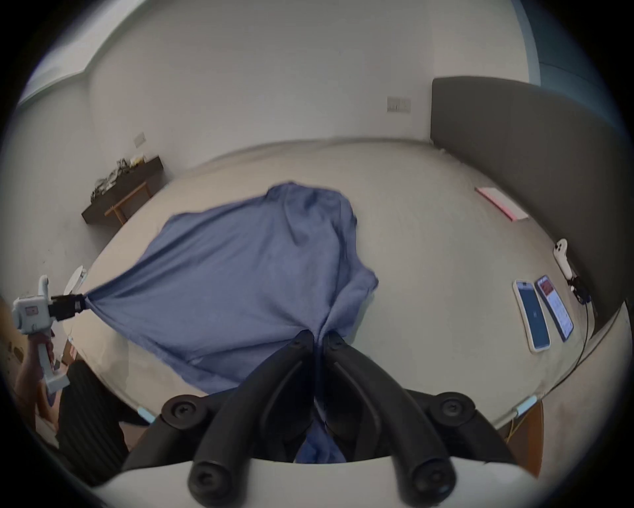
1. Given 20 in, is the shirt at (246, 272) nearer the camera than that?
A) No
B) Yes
B) Yes
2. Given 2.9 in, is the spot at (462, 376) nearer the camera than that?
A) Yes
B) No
B) No
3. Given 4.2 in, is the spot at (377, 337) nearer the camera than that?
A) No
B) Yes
A) No
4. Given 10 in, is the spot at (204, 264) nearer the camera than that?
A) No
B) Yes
A) No
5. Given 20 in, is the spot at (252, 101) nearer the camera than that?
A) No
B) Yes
A) No
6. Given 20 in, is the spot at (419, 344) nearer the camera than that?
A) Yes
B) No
A) Yes
